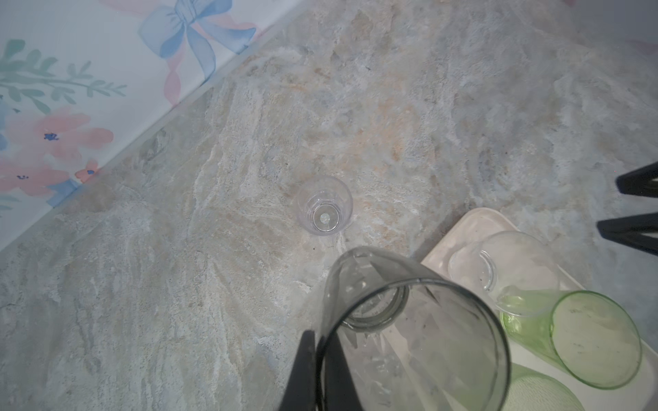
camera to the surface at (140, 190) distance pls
346 mm
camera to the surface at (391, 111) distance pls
353 mm
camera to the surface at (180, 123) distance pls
368 mm
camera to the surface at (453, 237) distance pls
302 mm
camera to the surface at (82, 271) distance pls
324 mm
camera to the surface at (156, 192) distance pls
344 mm
